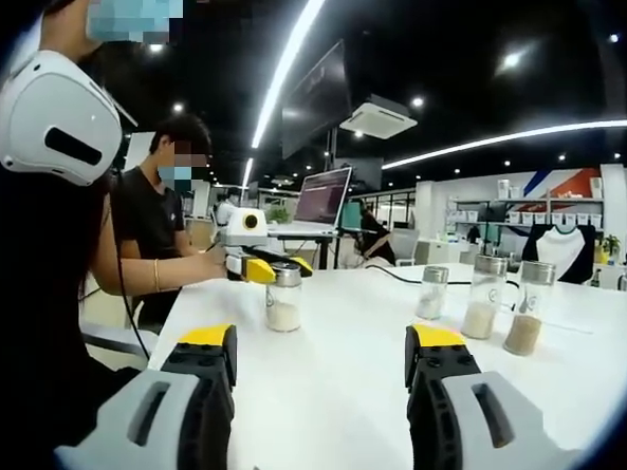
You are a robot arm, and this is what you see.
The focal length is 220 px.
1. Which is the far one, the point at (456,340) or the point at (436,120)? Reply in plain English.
The point at (436,120) is more distant.
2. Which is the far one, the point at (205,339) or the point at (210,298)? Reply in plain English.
The point at (210,298) is more distant.
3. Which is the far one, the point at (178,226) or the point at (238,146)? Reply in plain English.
The point at (238,146) is more distant.
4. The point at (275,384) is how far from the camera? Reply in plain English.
Maybe 169 millimetres.
